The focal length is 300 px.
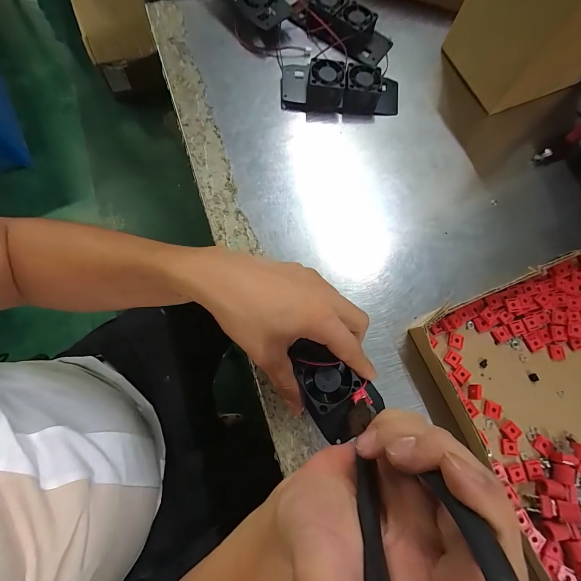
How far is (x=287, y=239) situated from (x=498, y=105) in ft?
0.999

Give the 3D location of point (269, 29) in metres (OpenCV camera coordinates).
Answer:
(-0.025, -0.318, 0.369)

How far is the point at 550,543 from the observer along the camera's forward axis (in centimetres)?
23.6

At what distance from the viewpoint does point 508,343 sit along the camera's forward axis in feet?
0.937

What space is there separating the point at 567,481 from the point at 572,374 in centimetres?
9.3

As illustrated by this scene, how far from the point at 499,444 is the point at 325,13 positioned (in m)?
0.508

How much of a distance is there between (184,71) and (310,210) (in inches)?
9.54

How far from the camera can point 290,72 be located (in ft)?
1.195

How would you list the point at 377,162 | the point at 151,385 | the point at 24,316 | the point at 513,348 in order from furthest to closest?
the point at 24,316, the point at 151,385, the point at 377,162, the point at 513,348

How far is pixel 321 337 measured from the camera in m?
0.212

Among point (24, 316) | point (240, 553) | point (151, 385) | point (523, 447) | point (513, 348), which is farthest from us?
point (24, 316)

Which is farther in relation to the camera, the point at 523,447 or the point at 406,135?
the point at 406,135

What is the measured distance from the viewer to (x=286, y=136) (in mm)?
344

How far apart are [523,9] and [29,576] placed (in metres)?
0.645

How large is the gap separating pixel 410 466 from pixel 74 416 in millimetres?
320

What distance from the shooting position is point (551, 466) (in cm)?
25.3

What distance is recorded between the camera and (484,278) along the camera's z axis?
0.303 m

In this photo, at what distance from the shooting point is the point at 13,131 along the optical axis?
3.725 ft

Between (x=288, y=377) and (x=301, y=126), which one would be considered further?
(x=301, y=126)

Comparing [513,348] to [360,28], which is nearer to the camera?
[513,348]

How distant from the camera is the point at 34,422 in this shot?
273 millimetres

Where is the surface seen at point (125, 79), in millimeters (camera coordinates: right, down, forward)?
(-699, -892, 1282)

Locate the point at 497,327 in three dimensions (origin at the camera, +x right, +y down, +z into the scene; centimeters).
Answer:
(19.6, 3.5, 28.7)
